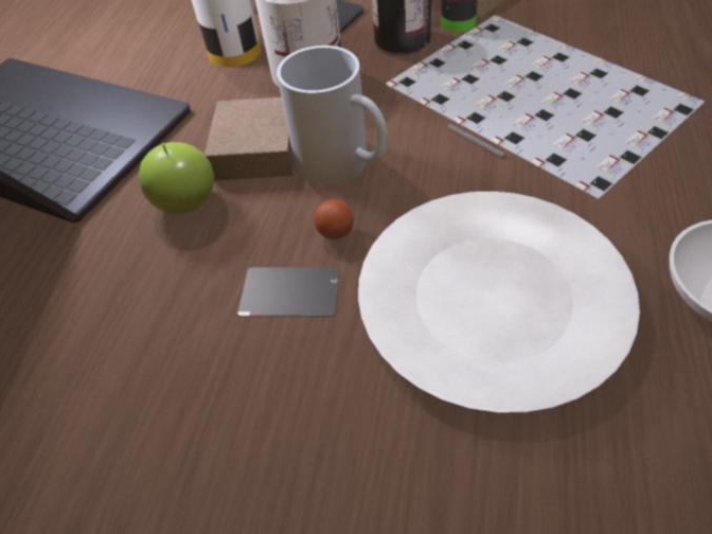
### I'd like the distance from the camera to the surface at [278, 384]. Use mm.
500 millimetres

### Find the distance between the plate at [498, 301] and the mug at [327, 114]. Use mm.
233 millimetres

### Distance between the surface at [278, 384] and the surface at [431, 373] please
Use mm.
124 millimetres

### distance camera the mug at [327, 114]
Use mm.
579 millimetres

